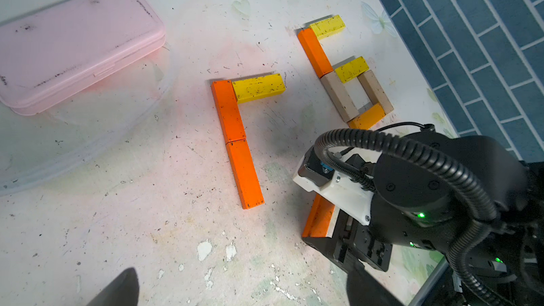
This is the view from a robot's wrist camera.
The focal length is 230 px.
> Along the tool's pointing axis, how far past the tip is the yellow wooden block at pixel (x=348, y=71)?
38.8 cm
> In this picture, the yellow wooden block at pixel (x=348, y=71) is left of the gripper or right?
Right
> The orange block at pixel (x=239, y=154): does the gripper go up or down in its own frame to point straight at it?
Down
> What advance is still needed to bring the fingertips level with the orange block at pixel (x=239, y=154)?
21.5 cm
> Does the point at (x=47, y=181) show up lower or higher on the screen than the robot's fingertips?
Higher
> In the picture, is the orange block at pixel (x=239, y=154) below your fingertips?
No
